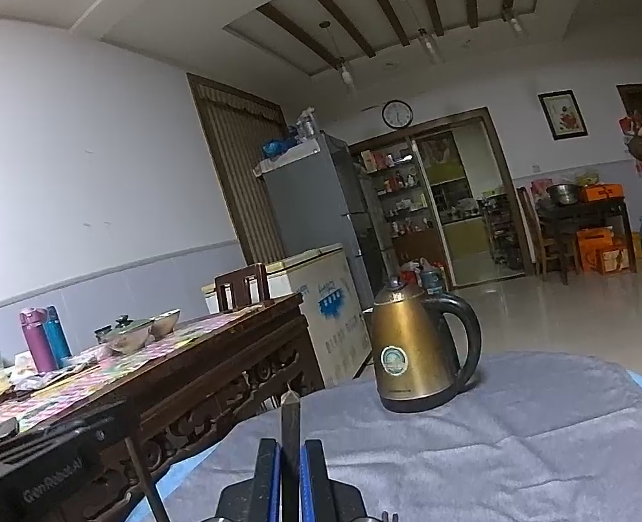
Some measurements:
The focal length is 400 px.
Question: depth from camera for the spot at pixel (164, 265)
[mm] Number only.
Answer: 2112

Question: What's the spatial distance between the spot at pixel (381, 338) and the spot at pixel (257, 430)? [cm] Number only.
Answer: 31.1

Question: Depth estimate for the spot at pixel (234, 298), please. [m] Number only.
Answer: 1.785

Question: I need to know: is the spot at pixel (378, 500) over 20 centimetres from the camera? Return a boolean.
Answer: true

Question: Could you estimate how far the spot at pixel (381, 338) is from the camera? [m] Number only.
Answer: 0.680

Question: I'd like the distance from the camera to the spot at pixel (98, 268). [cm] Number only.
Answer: 169.0

